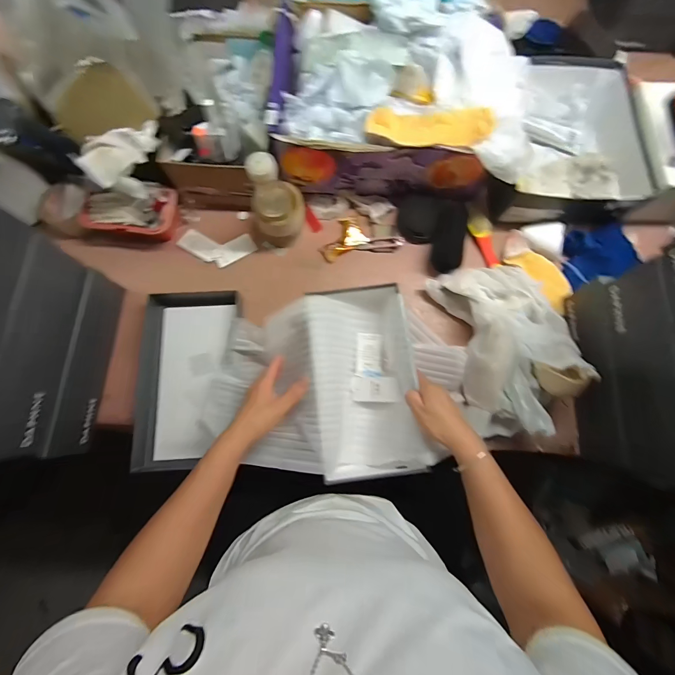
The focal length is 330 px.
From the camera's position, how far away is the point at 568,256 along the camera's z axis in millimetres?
641

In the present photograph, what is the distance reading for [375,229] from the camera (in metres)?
0.662

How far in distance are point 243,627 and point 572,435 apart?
0.592 metres

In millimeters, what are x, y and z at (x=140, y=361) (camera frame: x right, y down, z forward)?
(-349, 42, 582)

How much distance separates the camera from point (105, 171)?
0.528m

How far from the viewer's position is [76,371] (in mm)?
521

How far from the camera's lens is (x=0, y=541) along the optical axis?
123.5cm

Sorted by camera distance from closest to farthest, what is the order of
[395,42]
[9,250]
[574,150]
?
[9,250], [395,42], [574,150]

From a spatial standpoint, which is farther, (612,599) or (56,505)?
(56,505)

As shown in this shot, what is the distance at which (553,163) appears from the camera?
64.3 cm

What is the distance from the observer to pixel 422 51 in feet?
1.823

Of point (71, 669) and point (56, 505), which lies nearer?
point (71, 669)

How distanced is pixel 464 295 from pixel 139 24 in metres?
0.653

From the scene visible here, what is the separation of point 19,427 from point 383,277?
0.608 m

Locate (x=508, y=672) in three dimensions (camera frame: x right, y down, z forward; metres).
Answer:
(0.109, 0.213, 0.208)

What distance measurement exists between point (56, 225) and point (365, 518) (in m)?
0.776

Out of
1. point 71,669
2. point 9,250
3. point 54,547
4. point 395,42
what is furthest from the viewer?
point 54,547

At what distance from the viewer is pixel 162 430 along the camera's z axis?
0.569 m

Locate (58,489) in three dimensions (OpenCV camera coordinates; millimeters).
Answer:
(-1137, 619, 1336)

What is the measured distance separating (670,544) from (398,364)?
3.331 ft

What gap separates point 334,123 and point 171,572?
0.656m

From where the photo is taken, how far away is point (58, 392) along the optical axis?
49.0 cm

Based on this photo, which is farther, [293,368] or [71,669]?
[293,368]
